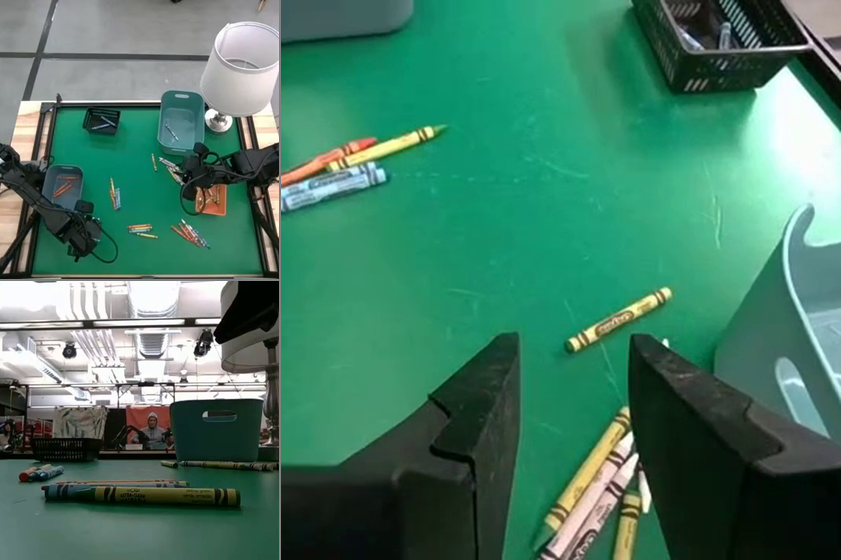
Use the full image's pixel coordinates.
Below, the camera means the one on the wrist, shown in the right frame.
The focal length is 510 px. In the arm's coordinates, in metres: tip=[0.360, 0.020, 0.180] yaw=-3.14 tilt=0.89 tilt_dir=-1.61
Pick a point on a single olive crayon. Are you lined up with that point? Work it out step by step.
Single olive crayon: at (621, 318)
Spot straight below the gripper: (535, 486)
Error right in the picture ≈ 0.052 m
Error up in the picture ≈ 0.099 m
Picture right, in the arm's axes = (cos(yaw), sin(yaw)) = (cos(-3.14), sin(-3.14)) = (-1.000, -0.002)
Picture up, in the arm's axes = (-sin(yaw), cos(yaw)) = (0.002, -1.000)
Move = error right × picture right + error up × picture up = 0.052 × (-1.000, -0.002) + 0.099 × (0.002, -1.000) = (-0.052, -0.099) m
Goal = tip + move = (0.360, 0.020) + (-0.052, -0.099) = (0.308, -0.079) m
Distance to move = √((-0.052)² + (-0.099)²) = 0.112 m
Lined up (within 0.02 m)? 0.112 ≥ 0.02, so no
